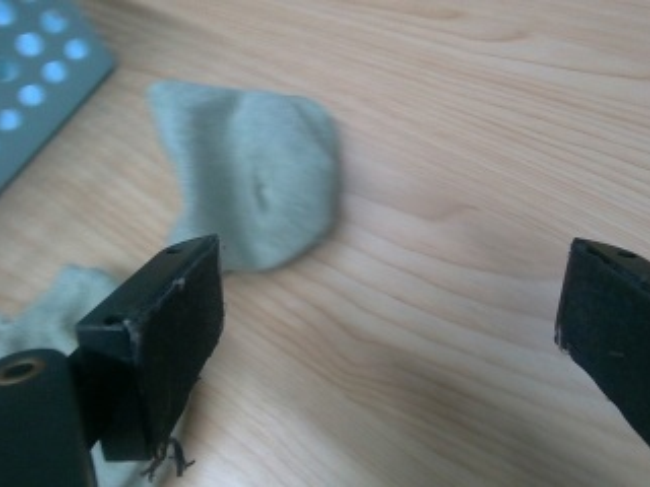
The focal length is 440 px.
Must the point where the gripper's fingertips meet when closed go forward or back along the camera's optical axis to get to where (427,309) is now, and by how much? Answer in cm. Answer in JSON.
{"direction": "forward", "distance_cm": 4.5}

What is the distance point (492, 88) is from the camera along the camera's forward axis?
0.631ft

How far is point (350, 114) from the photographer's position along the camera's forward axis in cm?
19.9

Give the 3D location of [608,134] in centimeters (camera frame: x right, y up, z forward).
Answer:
(11.6, 4.4, 17.4)

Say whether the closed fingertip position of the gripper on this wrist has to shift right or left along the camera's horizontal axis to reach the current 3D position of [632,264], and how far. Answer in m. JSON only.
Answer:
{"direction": "right", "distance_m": 0.041}

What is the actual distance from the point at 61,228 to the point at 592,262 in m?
0.203

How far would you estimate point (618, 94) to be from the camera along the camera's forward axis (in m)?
0.181

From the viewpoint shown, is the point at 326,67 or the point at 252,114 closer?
the point at 252,114

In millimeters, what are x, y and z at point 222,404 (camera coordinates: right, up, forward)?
(-35, -56, 155)

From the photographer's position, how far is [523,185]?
0.560 feet

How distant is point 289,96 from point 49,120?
115 mm

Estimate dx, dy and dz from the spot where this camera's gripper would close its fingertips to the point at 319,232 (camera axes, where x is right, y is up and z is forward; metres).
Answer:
(-0.016, 0.011, 0.059)

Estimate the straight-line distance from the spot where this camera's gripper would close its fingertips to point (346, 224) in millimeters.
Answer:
66

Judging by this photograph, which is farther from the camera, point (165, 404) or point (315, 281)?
point (315, 281)

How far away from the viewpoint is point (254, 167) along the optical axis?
0.180 meters

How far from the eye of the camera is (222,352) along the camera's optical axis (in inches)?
6.42

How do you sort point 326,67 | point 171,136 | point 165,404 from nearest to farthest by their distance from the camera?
1. point 165,404
2. point 171,136
3. point 326,67

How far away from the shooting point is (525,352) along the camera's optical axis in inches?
5.73

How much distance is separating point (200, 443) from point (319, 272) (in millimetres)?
72

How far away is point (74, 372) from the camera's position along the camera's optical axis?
0.065m

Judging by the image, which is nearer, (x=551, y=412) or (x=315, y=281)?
(x=551, y=412)

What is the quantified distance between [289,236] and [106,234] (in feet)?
0.271

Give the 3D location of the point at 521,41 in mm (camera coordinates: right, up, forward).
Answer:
(92, 94, 201)

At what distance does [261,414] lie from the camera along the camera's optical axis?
5.97 inches

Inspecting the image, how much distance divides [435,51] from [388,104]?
0.125 ft

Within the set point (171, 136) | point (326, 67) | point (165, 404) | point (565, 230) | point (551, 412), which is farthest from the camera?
point (326, 67)

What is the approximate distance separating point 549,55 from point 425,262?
0.384 feet
